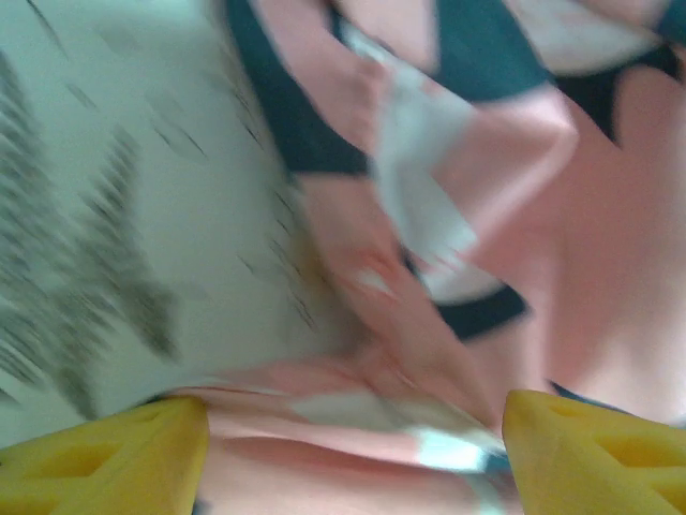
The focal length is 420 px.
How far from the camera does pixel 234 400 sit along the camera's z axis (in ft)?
0.314

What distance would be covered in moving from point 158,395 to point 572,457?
0.271ft

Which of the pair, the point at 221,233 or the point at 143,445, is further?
the point at 221,233

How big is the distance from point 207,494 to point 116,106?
0.298 feet

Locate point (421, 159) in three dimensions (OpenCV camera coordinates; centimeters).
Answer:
(1.9, -2.6, 10.8)

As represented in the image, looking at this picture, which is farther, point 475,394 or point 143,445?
point 475,394

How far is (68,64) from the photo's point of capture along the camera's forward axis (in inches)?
3.35

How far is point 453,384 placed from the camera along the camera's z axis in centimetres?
10.8

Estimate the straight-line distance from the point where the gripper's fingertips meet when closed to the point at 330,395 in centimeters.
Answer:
1.2

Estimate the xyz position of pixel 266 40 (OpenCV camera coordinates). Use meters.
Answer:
(-0.019, -0.051, 0.097)

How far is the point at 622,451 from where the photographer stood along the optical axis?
7.1cm

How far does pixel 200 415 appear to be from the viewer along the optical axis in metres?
0.091

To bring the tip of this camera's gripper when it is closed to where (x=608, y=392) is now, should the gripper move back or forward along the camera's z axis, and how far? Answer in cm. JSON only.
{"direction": "forward", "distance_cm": 3.4}

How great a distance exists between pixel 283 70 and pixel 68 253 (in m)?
0.062

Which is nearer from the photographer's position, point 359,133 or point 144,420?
point 144,420

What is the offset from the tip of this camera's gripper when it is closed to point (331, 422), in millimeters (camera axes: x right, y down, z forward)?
(-5, 6, 9)

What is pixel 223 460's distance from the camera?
0.326ft

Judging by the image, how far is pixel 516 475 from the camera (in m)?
0.089

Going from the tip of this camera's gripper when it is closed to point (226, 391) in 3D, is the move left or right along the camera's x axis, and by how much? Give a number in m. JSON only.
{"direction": "left", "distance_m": 0.029}

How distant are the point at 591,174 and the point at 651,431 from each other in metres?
0.091

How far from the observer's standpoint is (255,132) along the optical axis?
0.333 feet

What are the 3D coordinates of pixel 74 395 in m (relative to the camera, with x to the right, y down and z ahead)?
(-0.057, 0.029, 0.086)

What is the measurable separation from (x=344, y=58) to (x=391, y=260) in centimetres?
5.0

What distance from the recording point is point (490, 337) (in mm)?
110

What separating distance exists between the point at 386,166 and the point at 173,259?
0.055 meters
